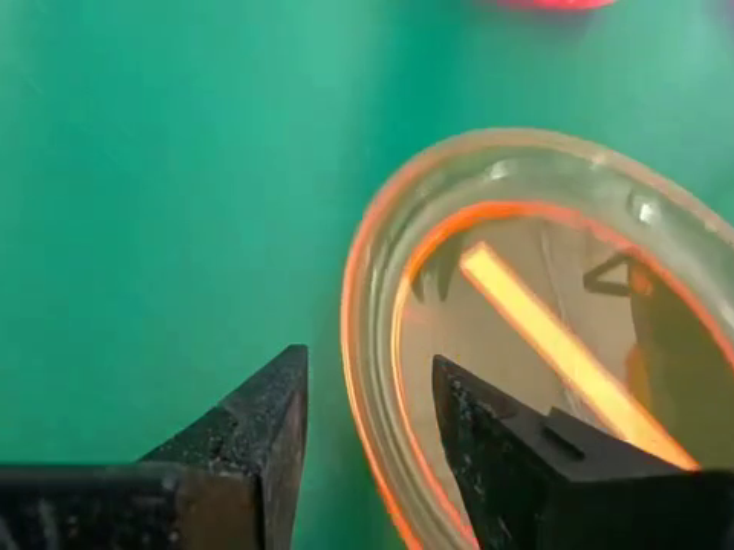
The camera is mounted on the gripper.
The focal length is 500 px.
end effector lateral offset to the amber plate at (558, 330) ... 65mm to the right.
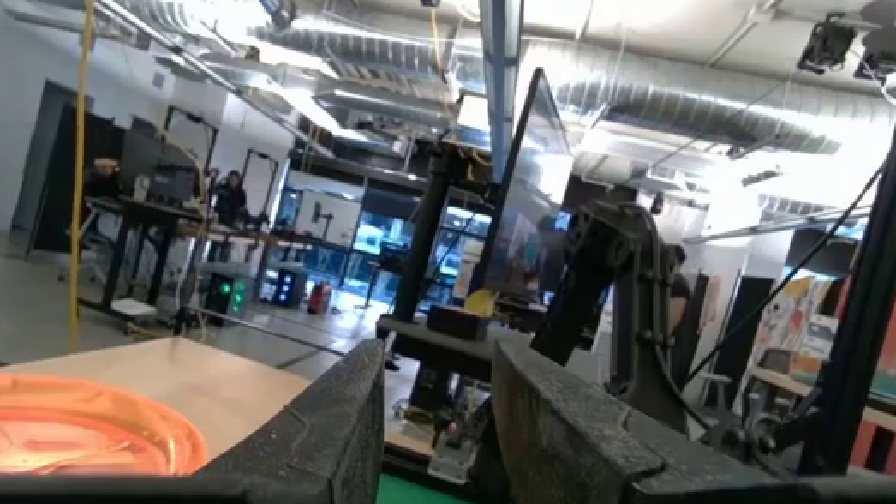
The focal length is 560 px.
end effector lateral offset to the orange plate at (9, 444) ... 188mm to the left.
